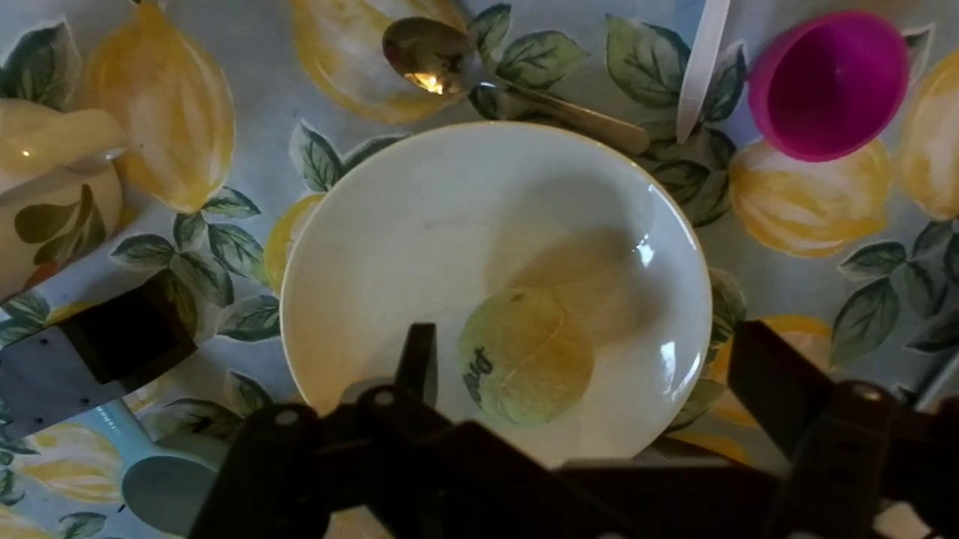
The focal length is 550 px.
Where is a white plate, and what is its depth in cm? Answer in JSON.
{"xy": [491, 206], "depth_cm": 27.1}
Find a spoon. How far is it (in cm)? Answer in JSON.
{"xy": [431, 55], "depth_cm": 23.5}
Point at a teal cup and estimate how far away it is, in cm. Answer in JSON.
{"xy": [171, 466], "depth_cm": 31.4}
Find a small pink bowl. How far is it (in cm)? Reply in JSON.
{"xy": [830, 72], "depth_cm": 24.1}
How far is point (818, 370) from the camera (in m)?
0.126
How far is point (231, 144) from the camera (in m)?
0.268
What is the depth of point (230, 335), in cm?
31.2
